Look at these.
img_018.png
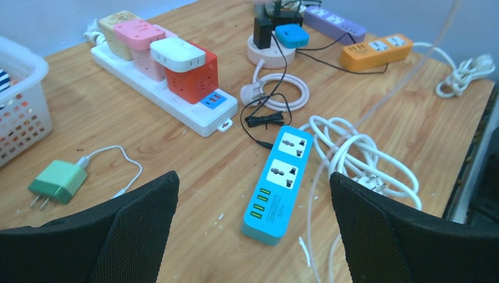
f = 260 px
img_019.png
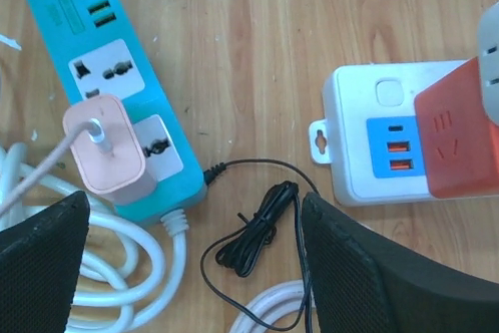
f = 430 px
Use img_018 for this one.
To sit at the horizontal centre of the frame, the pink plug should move right.
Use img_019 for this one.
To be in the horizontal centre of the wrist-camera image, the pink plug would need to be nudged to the right.
